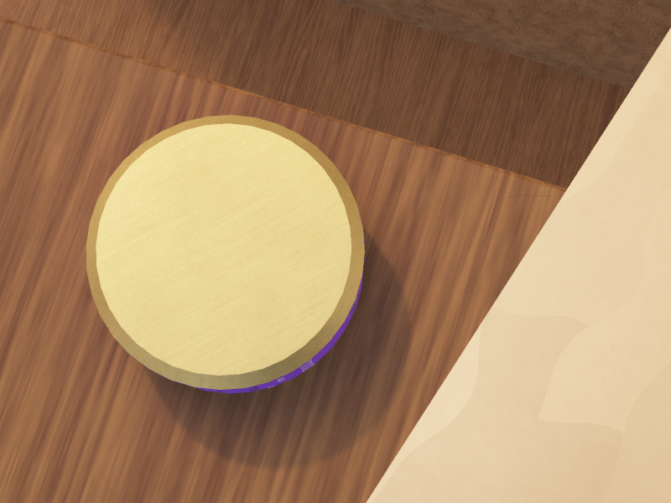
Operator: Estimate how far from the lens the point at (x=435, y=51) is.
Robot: 1154 millimetres
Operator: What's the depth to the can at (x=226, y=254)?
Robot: 312 millimetres
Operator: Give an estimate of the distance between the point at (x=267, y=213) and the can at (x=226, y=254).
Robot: 17 millimetres
